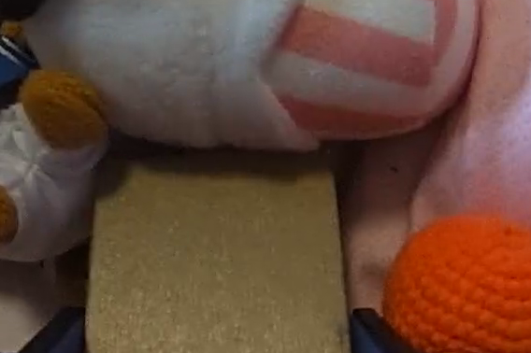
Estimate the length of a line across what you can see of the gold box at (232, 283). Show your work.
Physical size ≈ 5.1 cm
Edges: (86, 283), (346, 283)
Apparent size = 346 − 86 = 260 px
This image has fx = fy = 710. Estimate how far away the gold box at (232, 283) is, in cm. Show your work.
Distance = focal length × physical size ÷ apparent size = 710 × 5.1 ÷ 260 = 13.9 cm
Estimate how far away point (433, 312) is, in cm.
12.8
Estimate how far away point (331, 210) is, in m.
0.155
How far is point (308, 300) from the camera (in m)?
0.133
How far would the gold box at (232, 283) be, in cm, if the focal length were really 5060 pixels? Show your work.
Distance = focal length × physical size ÷ apparent size = 5060 × 5.1 ÷ 260 = 99.3 cm
